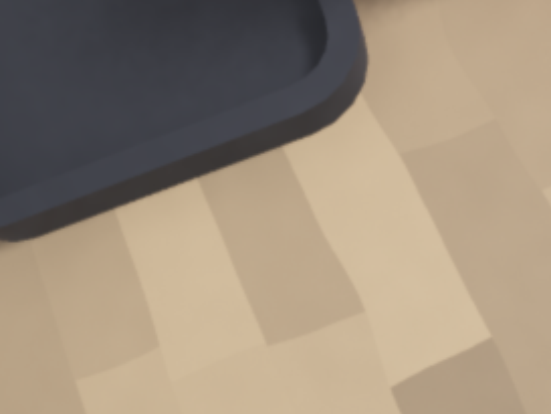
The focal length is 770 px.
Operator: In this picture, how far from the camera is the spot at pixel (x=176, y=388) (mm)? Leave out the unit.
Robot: 192
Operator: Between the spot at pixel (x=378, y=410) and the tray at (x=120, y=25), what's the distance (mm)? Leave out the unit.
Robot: 128
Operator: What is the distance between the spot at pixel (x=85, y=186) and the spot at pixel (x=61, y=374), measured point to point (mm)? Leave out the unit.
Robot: 50
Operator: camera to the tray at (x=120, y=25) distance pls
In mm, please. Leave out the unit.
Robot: 221
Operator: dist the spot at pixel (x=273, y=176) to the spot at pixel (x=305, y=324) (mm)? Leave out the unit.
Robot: 39
